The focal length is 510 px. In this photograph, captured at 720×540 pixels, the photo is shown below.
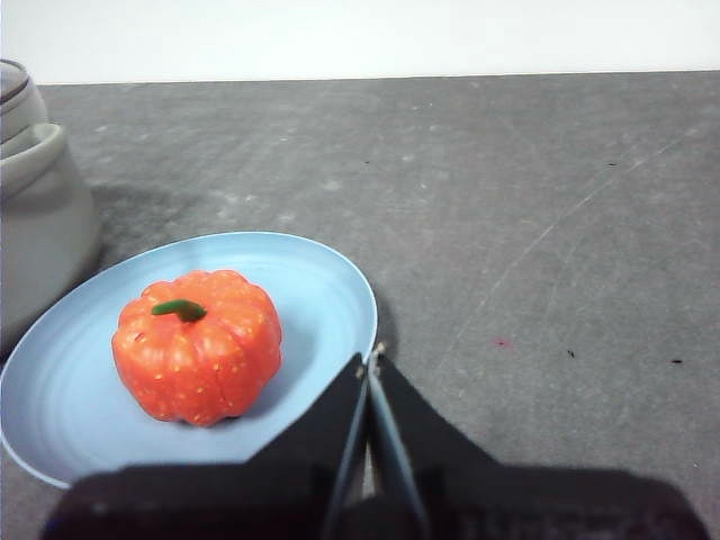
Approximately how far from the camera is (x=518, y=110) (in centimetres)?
57.6

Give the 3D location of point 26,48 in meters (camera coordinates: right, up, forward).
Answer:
(-0.562, 0.361, 0.830)

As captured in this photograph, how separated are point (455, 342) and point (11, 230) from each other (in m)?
0.250

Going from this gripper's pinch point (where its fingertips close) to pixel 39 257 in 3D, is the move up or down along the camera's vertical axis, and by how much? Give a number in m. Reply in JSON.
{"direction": "up", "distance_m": 0.033}

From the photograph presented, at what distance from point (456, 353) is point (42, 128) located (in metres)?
0.265

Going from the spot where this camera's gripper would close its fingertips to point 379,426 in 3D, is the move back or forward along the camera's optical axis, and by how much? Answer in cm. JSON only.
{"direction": "back", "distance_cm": 3.2}

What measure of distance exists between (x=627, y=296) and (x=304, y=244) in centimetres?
20.7

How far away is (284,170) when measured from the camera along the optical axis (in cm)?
50.2

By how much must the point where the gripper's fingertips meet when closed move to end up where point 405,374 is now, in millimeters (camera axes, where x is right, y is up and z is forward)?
(20, -32, 143)

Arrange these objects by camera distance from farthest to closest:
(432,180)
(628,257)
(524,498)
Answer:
(432,180)
(628,257)
(524,498)

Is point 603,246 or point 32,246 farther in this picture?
point 603,246

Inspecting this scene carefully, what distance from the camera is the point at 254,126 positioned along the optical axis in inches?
24.10

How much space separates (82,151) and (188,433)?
0.466 meters

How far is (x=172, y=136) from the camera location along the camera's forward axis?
606 mm

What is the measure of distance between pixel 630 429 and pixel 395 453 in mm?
196

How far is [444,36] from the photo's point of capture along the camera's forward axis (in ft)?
2.258

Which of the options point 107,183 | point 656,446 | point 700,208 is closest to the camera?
point 656,446

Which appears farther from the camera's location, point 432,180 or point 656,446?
point 432,180

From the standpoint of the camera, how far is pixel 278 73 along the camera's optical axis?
76.8cm

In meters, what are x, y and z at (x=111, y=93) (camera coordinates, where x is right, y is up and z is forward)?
(-0.392, 0.267, 0.778)

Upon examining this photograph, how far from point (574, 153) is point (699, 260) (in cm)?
17.8

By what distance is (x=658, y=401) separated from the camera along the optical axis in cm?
24.8

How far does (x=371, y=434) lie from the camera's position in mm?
111

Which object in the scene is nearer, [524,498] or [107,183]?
[524,498]

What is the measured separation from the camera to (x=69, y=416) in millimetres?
263

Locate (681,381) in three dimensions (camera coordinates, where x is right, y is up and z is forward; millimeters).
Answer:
(157, -57, 256)

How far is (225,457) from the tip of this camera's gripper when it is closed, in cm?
14.2
